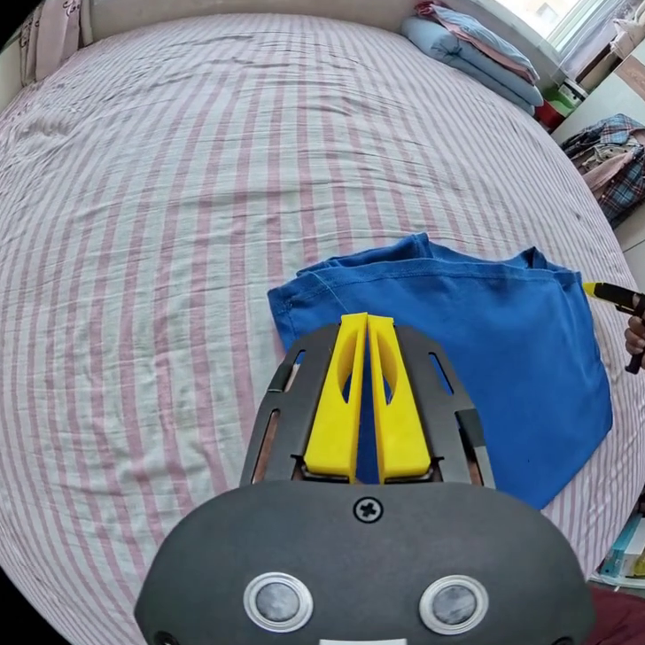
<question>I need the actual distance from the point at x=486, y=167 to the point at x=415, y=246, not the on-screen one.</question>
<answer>33.9 cm</answer>
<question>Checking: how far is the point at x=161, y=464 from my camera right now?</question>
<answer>18.3 cm</answer>
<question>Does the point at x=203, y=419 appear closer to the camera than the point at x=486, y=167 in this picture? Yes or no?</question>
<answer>yes</answer>
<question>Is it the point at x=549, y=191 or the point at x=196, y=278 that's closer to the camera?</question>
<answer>the point at x=196, y=278</answer>
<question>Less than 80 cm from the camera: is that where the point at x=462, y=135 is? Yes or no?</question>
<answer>yes</answer>
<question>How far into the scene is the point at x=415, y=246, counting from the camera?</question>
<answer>25.9 cm</answer>
